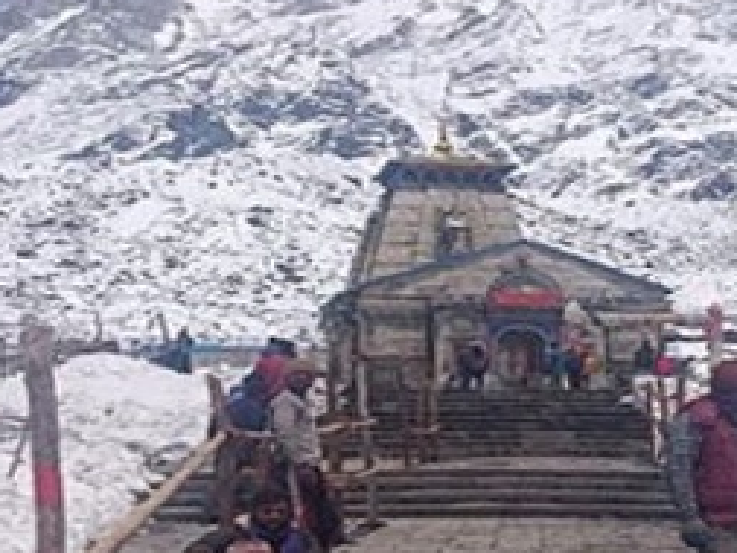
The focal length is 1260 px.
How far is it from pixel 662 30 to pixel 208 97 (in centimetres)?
189

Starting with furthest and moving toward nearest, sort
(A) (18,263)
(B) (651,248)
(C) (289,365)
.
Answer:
(B) (651,248), (A) (18,263), (C) (289,365)

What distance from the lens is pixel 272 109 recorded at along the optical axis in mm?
6062

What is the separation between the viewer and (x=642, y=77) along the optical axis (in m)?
5.16

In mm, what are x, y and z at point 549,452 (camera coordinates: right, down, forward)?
(2493, 2432, 17111)

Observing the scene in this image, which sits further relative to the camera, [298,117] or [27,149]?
[298,117]

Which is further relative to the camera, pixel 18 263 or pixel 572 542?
pixel 18 263

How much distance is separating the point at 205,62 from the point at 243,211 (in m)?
24.7

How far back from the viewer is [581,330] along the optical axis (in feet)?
87.7

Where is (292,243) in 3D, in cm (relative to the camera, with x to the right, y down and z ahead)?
(-247, -108, 4276)

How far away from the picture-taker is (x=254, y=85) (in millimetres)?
5766

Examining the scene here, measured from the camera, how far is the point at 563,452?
56.2ft

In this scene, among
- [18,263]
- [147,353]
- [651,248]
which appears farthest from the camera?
[651,248]

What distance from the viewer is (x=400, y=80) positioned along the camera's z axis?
5522 mm

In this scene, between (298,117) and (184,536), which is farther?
(184,536)

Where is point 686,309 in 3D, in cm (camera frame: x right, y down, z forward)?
(755, 78, 2937)

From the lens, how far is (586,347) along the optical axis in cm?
2516

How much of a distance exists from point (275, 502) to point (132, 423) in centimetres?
1115

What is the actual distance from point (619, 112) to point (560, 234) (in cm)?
3881

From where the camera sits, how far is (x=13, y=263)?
2483 cm

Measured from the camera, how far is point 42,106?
482 cm

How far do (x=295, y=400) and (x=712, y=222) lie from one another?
20.6 m

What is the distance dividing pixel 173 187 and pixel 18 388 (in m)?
8.53
